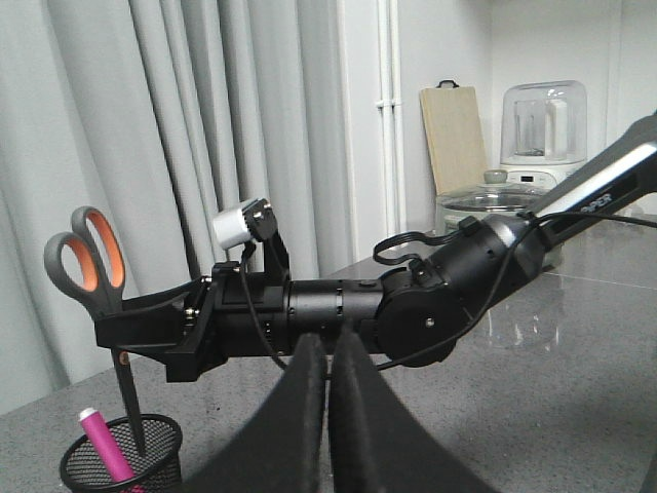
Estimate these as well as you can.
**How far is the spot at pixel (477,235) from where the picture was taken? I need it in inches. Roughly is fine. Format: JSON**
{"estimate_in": 14}

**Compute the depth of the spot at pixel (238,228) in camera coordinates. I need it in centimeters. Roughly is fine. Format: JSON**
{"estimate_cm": 33}

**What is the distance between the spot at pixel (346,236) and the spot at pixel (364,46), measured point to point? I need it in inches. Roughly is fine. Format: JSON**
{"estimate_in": 16}

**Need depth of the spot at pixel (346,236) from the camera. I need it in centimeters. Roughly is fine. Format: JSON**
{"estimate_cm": 112}

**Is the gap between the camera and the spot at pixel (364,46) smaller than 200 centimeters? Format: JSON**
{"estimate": true}

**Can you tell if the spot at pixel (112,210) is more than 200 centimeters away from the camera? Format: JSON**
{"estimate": false}

